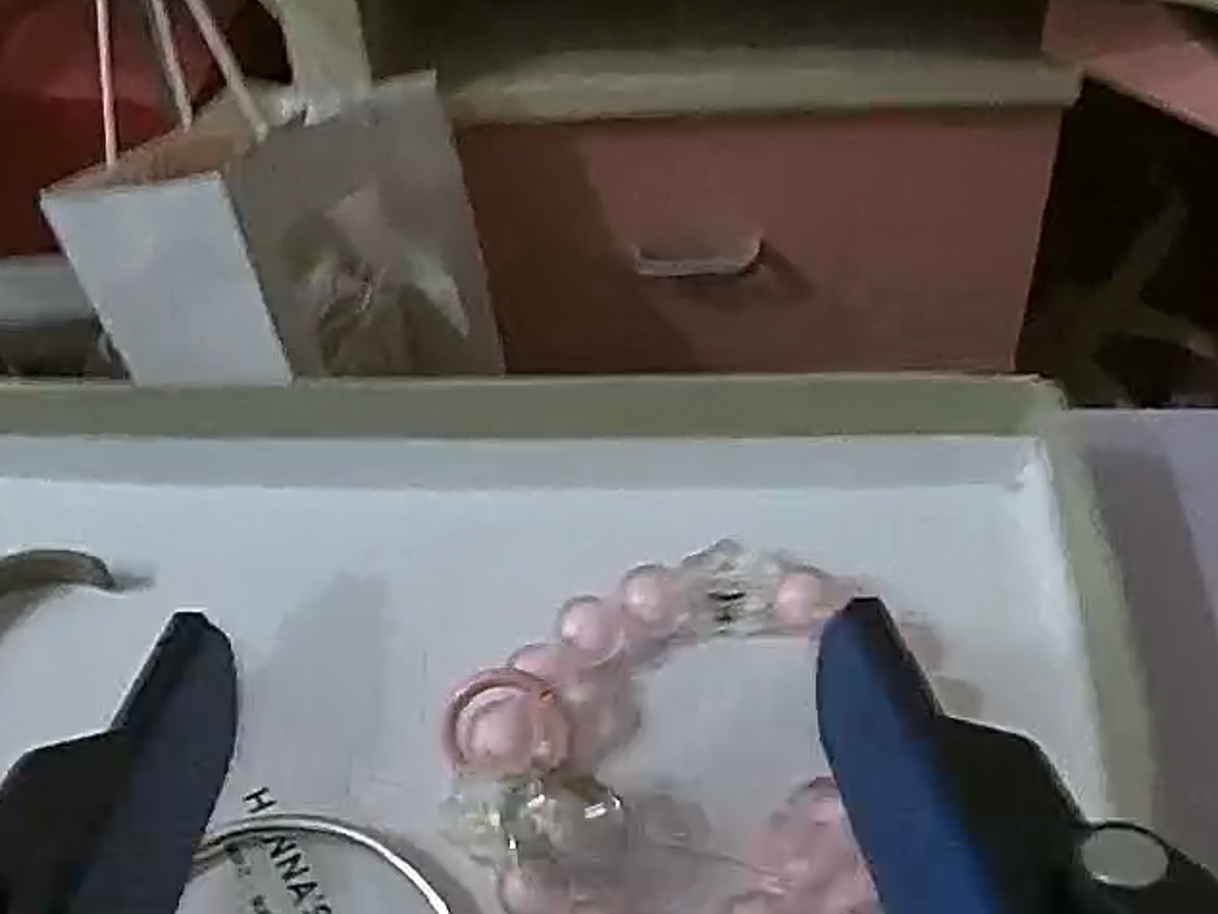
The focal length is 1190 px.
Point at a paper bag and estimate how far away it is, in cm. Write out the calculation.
Pixel: (312, 247)
Edge pixels: (73, 269), (473, 223)
Size in pixels = sqrt((473 - 73)**2 + (269 - 223)**2) = 403 px
Actual size ~ 19.8 cm
Depth = focal length * actual size / size in pixels = 1190 * 19.8 / 403 = 58.5 cm
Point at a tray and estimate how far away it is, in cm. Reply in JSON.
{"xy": [387, 541], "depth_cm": 24.0}
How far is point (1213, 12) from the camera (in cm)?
46.8
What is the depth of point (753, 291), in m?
0.645
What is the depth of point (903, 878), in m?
0.088
